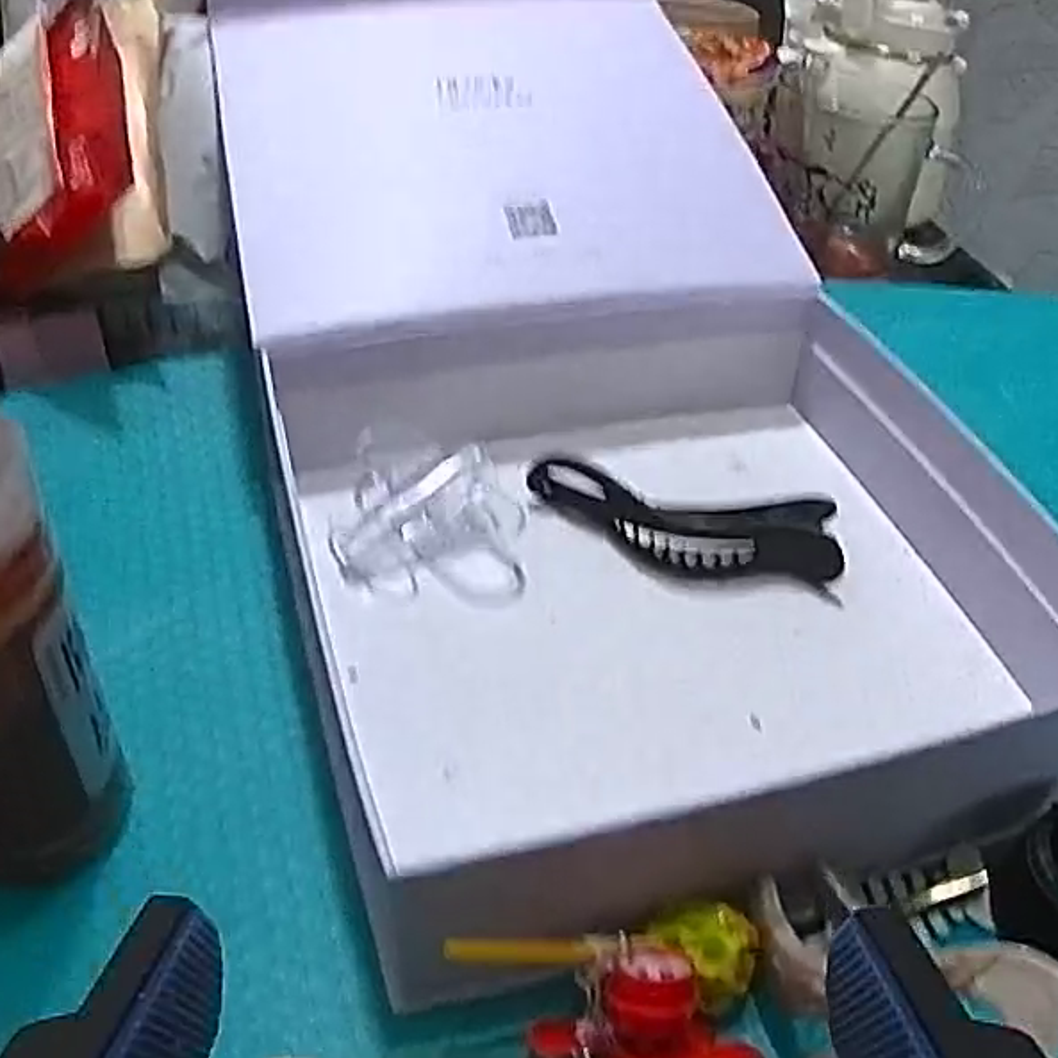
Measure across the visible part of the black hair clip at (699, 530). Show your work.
True size ~ 11.0 cm
Edges: (538, 504), (844, 555)
Size in the image = sqrt((844 - 538)**2 + (555 - 504)**2) = 310 px
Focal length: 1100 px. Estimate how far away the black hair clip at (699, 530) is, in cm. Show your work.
Depth = focal length * true size / size in the image = 1100 * 11.0 / 310 = 39.0 cm
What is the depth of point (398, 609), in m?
0.351
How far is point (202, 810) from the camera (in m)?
0.295
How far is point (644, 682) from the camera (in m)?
0.332
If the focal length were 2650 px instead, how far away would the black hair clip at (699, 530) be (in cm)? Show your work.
Depth = focal length * true size / size in the image = 2650 * 11.0 / 310 = 94.0 cm
